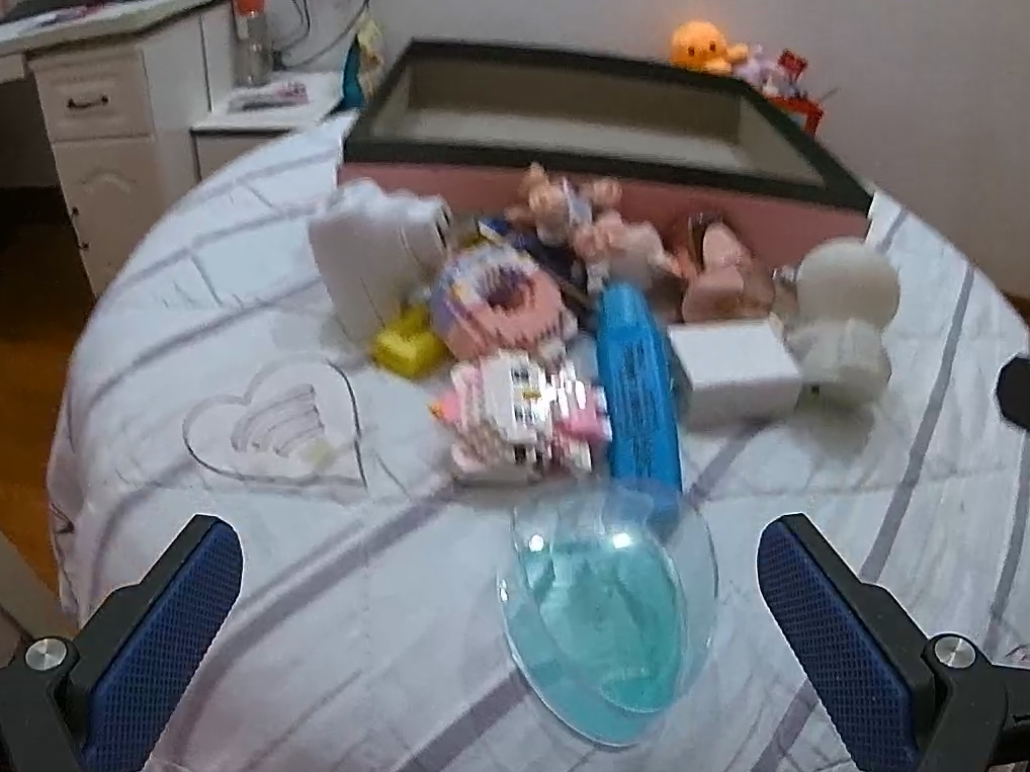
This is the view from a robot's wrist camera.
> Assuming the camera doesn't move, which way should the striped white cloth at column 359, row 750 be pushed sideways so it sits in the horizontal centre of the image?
right
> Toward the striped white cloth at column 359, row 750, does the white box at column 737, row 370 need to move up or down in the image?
down
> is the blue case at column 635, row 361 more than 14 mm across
yes
